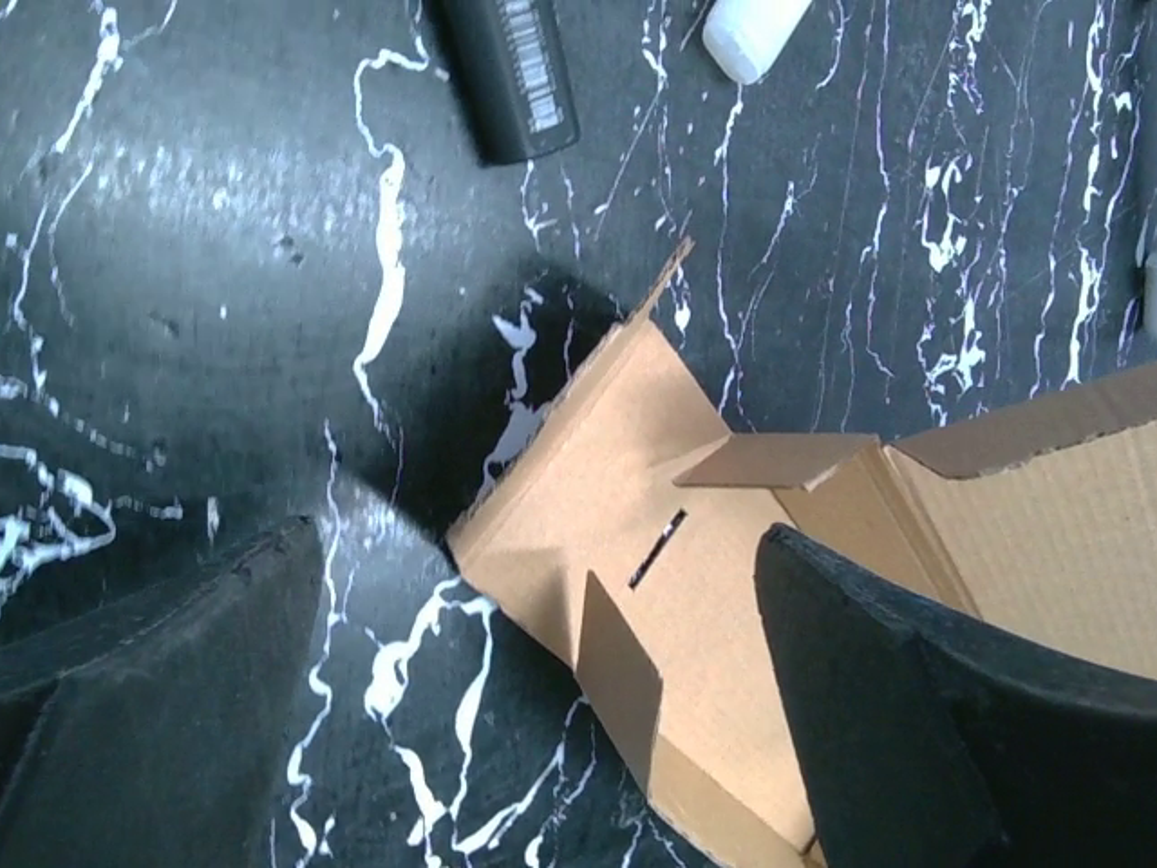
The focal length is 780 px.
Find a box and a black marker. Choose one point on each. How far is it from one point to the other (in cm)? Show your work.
Box: pixel (1139, 478), depth ≈ 20.7 cm
Black marker: pixel (512, 64), depth ≈ 17.3 cm
Difference in the image plane ≈ 19.1 cm
Depth difference = 20.7 - 17.3 = 3.4 cm
Total distance = sqrt(difference in the image plane^2 + depth difference^2) = sqrt(19.1^2 + 3.4^2) = 19.4 cm
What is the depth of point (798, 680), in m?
0.124
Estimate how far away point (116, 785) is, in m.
0.079
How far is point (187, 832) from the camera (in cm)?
9.4
